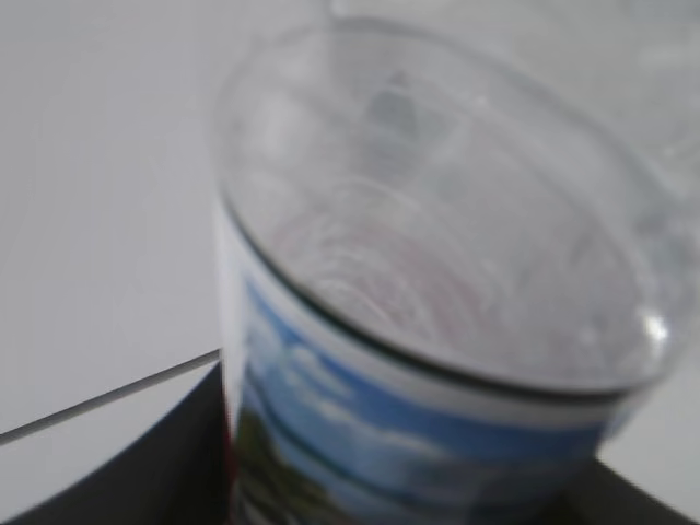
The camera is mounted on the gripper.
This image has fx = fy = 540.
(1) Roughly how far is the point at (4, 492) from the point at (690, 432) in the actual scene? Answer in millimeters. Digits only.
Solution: 341
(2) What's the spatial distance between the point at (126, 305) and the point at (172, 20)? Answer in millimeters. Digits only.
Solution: 163
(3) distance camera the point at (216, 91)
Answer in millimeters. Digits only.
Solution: 303
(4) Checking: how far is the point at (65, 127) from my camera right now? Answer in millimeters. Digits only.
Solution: 284
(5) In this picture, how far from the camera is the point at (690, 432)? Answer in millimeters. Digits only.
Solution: 242
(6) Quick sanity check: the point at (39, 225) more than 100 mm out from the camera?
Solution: yes
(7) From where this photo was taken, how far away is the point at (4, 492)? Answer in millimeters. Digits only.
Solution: 286
